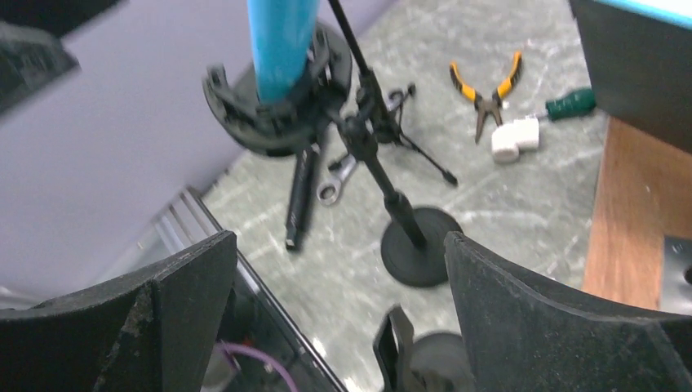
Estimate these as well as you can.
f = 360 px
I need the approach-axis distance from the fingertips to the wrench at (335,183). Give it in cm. 28.6 cm
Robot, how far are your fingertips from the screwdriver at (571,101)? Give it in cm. 44.5 cm
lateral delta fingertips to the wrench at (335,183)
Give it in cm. 2.2 cm to the left
